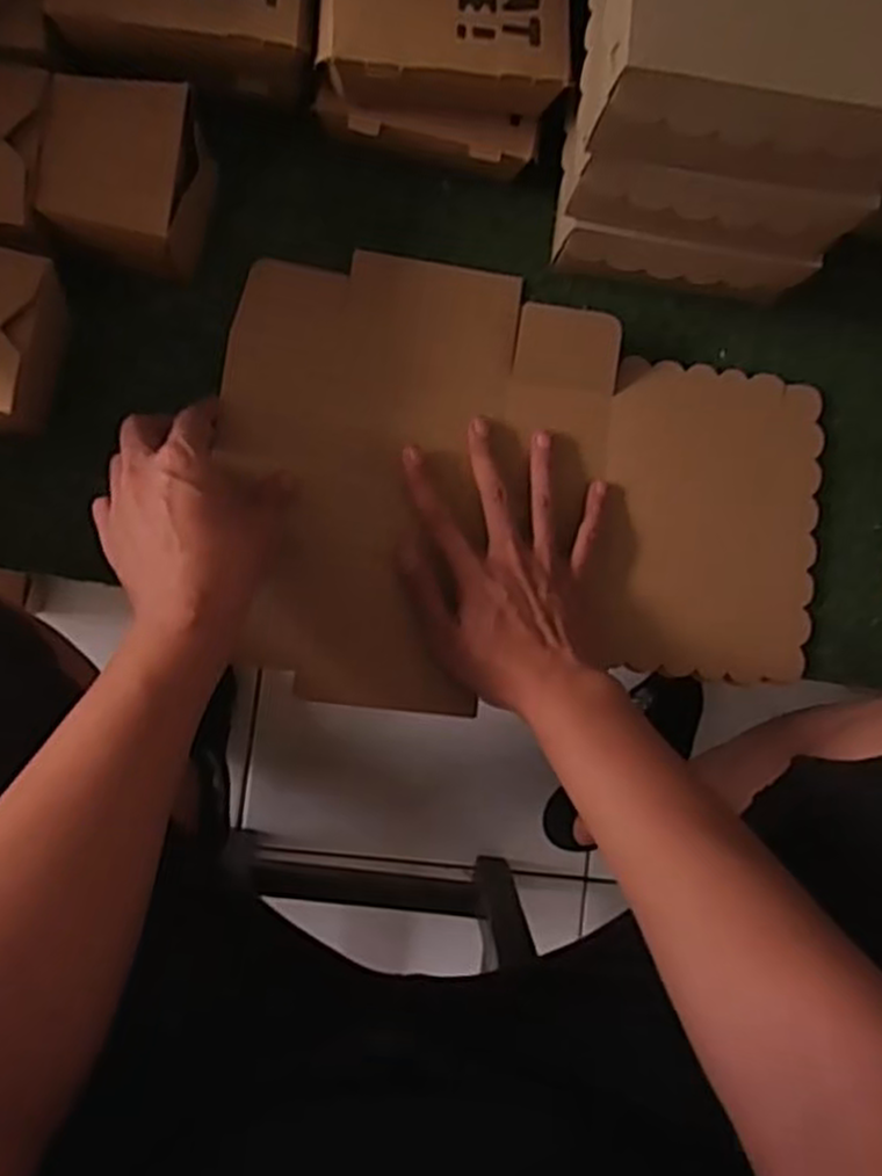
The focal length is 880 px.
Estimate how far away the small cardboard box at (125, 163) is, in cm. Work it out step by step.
Edge pixels: (127, 80), (129, 266)
Physical span ≈ 11.7 cm
Apparent span = sqrt((129 - 127)^2 + (266 - 80)^2) = 186 px
Distance from the camera = focal length * physical span / apparent span = 880 * 11.7 / 186 = 55.4 cm
